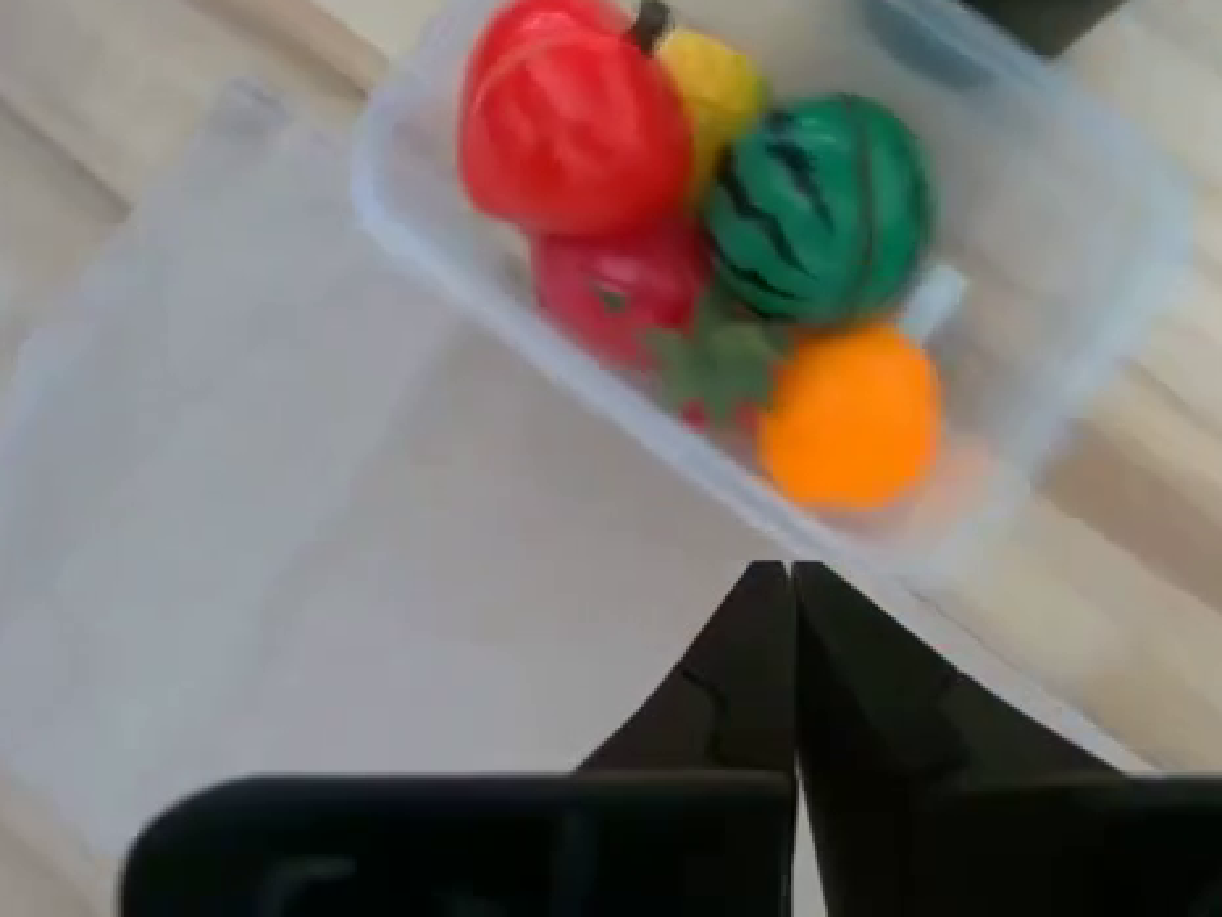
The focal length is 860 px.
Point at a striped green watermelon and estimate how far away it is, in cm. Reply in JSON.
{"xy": [821, 206], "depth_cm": 19.8}
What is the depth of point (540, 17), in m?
0.187
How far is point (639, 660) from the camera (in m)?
0.271
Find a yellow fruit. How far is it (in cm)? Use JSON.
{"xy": [710, 67], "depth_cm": 24.0}
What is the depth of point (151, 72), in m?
0.294
